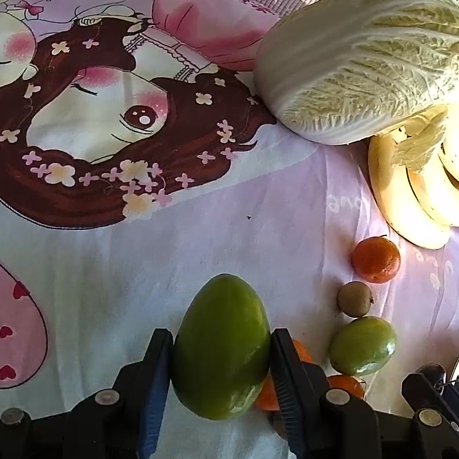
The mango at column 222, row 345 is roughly three centimetres across.
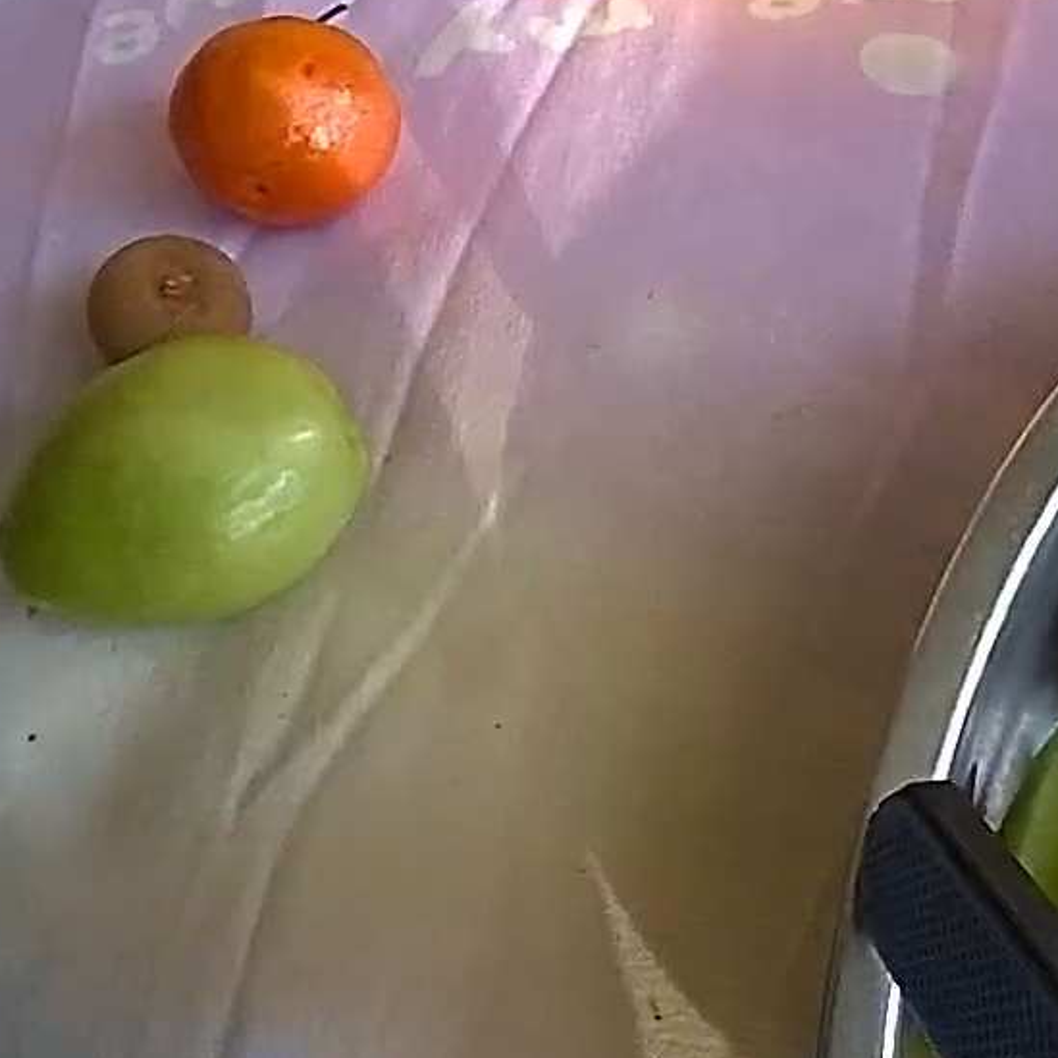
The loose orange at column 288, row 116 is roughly four centimetres across.
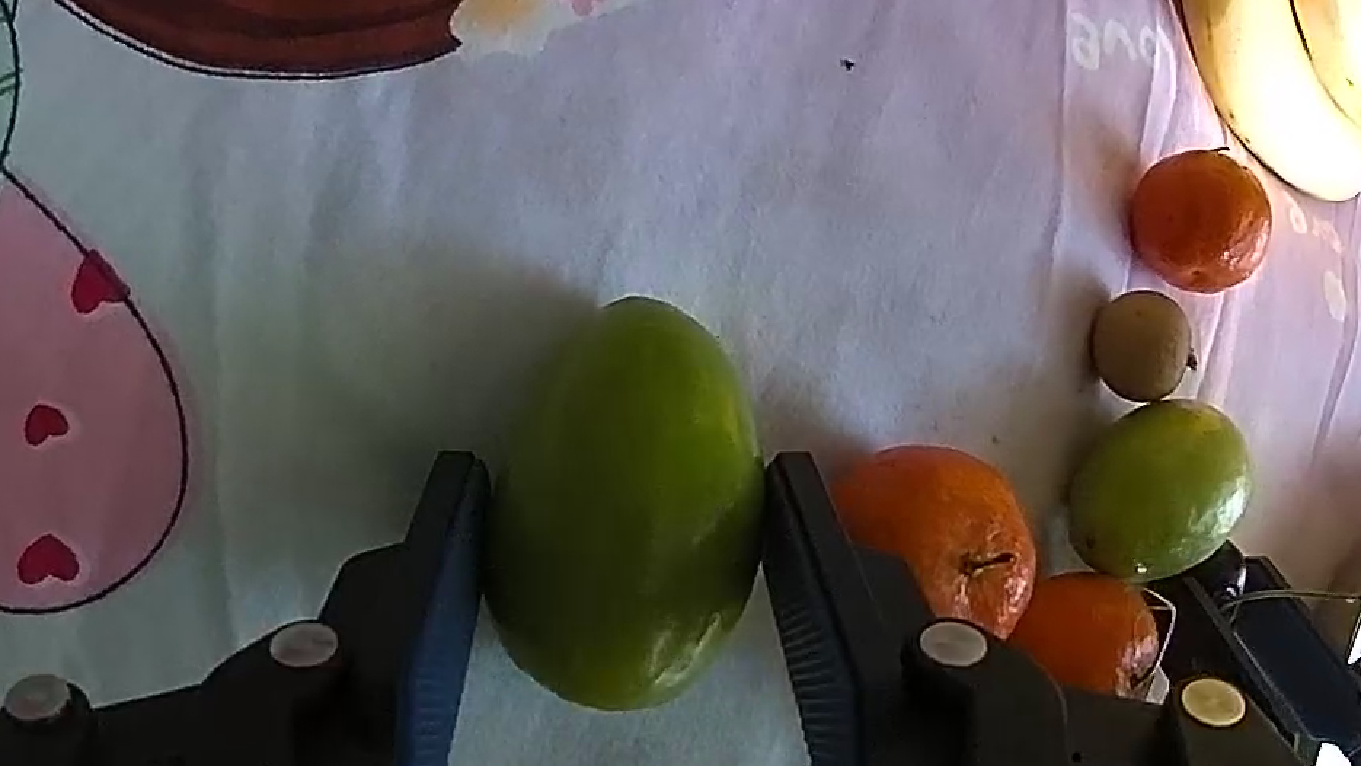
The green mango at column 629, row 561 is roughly three centimetres across.
